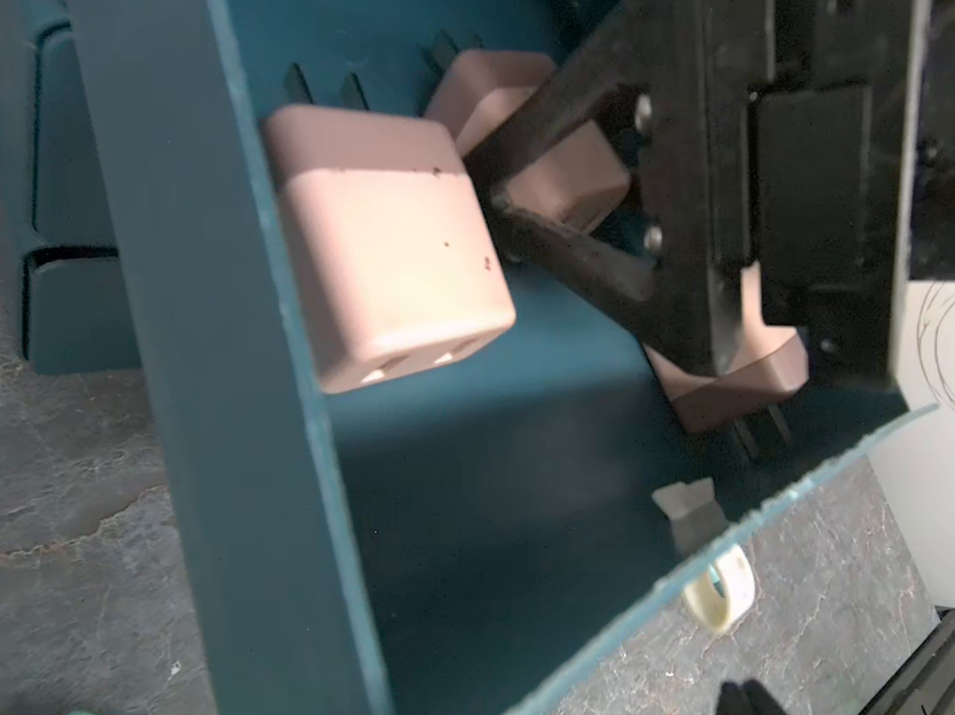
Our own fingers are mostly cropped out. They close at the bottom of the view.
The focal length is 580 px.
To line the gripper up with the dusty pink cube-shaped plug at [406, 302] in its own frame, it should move 0.028 m left and 0.051 m up.
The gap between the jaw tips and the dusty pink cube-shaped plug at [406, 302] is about 0.070 m.
